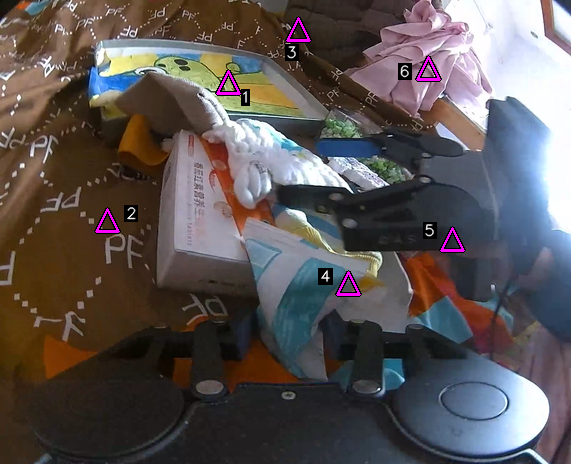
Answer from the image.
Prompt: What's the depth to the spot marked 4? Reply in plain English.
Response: It's about 5.0 inches away.

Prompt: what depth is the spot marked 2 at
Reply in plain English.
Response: It's 6.1 inches away.

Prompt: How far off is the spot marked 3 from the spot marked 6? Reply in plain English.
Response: 16.9 inches or so.

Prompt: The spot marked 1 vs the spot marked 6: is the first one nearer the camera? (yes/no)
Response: yes

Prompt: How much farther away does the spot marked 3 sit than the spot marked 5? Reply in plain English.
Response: 19.6 inches behind.

